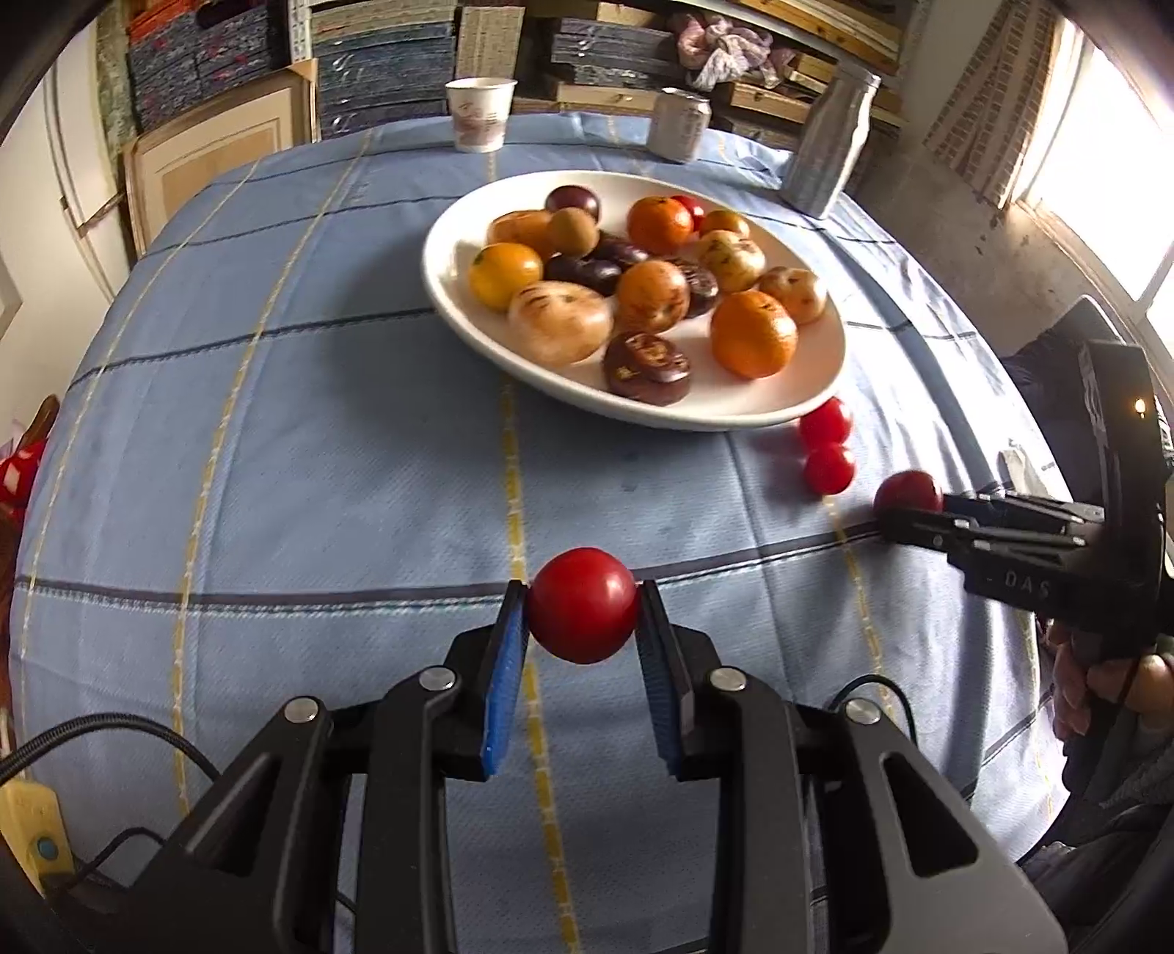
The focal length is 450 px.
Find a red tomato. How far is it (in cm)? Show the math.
Position in the image: (580, 601)
Edge pixels: (547, 650), (618, 561)
Span in the image = sqrt((618 - 547)**2 + (650 - 561)**2) = 114 px
Real span ~ 2.9 cm
Distance = focal length * real span / span in the image = 450 * 2.9 / 114 = 11.4 cm
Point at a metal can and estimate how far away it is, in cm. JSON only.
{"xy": [682, 114], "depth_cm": 36.4}
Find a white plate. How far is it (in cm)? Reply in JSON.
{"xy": [723, 402], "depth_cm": 21.4}
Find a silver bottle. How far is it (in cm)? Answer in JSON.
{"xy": [825, 157], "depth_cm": 34.7}
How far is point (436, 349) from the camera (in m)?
0.22
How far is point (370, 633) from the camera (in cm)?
15.0
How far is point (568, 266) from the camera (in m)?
0.21
